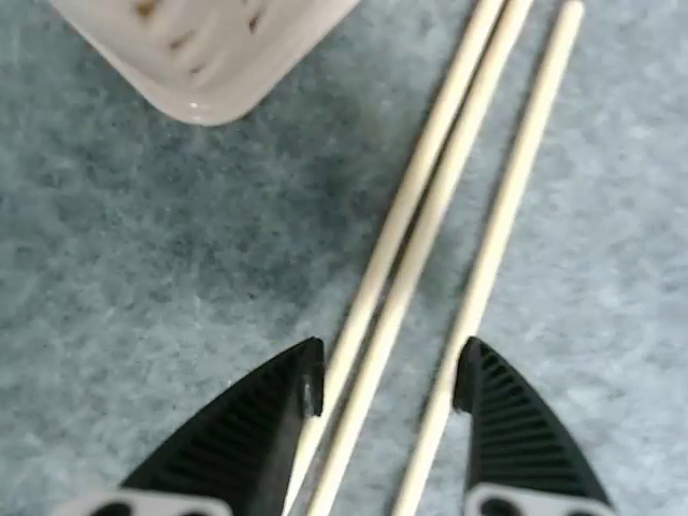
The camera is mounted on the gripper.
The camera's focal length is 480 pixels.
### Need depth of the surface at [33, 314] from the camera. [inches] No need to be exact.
roughly 5 in

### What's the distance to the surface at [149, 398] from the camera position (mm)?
roughly 134 mm

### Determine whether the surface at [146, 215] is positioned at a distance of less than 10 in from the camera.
yes

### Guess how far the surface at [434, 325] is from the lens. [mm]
roughly 142 mm

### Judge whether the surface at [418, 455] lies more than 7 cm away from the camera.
yes

